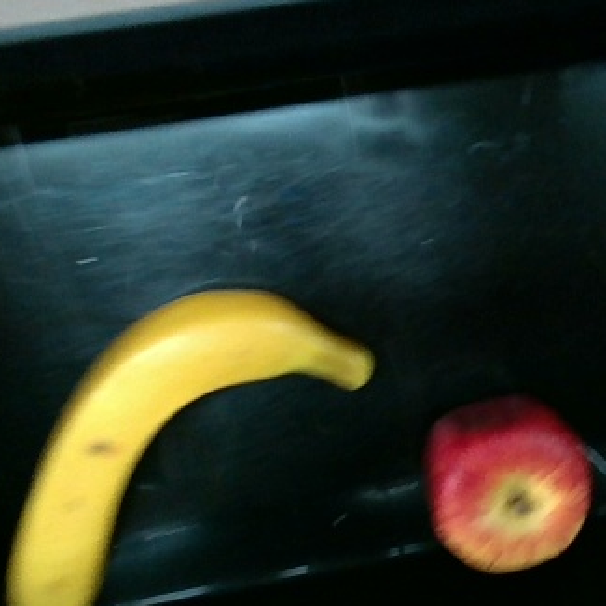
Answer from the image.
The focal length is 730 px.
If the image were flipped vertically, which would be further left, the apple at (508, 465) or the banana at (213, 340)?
the banana

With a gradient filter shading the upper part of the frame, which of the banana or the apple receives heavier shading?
the banana

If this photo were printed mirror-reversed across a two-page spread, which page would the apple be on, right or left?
left

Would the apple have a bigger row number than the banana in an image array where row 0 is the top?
yes

